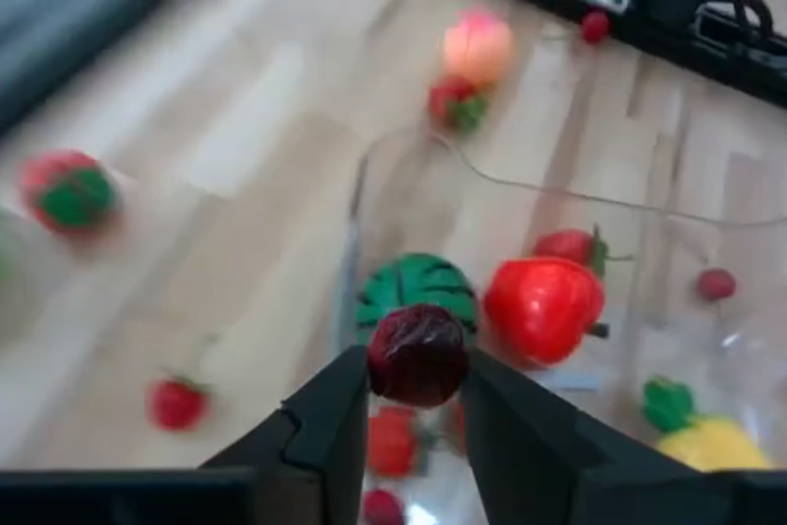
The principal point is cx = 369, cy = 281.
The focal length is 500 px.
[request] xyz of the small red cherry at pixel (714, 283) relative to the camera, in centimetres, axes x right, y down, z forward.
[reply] (22.3, 0.2, 31.8)
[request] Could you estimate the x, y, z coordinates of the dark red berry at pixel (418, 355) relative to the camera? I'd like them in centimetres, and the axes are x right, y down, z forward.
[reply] (1.0, 1.5, 9.8)
